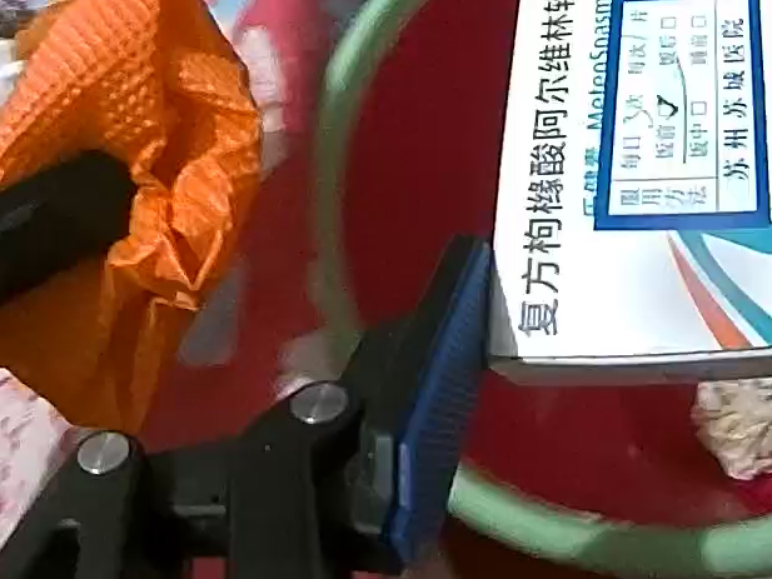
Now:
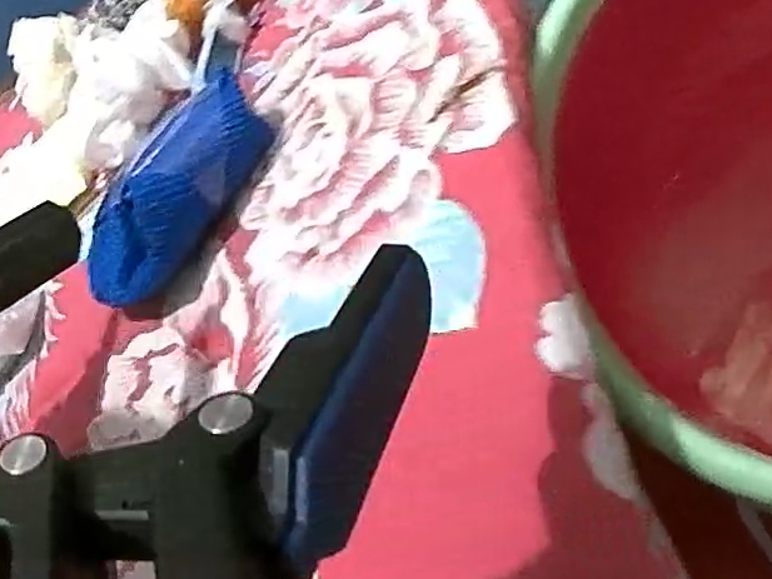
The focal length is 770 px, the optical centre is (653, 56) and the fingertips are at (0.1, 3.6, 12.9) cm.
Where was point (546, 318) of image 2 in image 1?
[292, 354]
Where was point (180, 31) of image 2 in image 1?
[25, 71]
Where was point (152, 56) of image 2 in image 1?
out of view
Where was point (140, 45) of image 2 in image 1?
out of view
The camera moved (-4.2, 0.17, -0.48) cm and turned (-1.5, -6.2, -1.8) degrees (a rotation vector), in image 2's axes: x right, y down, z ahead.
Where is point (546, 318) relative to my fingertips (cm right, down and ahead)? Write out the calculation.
In image 1: (292, 354)
Lens distortion: too large to triangulate
Depth by eye ≈ 16.6 cm
Right of the camera ≈ -2.4 cm
Down from the camera ≈ 5.9 cm
From the fingertips = (right, down, depth) - fingertips = (-2.4, 5.9, 16.6) - (0.1, 3.6, 12.9) = (-2.5, 2.3, 3.7) cm
Would the fingertips close on that exact spot? no
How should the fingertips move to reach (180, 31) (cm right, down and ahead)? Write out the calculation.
In image 1: (25, 71)
Lens distortion: too large to triangulate
Depth by eye ≈ 28.6 cm
Right of the camera ≈ -20.3 cm
Down from the camera ≈ -1.1 cm
From the fingertips = (right, down, depth) - fingertips = (-20.3, -1.1, 28.6) - (0.1, 3.6, 12.9) = (-20.4, -4.7, 15.7) cm
Would the fingertips close on that exact spot? no
